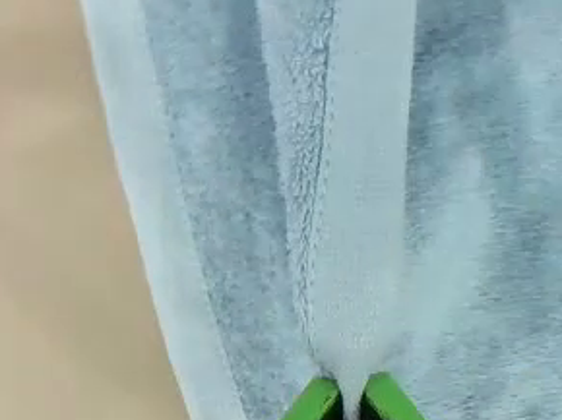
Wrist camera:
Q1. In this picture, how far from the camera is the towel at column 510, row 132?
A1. Depth: 18.2 centimetres.

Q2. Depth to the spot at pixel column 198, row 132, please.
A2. 19.6 centimetres.

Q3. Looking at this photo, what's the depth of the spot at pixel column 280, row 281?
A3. 20.0 centimetres.

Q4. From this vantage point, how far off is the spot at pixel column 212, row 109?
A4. Depth: 19.4 centimetres.

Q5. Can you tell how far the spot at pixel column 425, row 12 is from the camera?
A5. Depth: 18.5 centimetres.

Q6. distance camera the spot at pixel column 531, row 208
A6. The camera is 18.5 centimetres from the spot at pixel column 531, row 208.

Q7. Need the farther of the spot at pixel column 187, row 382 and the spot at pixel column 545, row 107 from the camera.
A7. That would be the spot at pixel column 187, row 382.

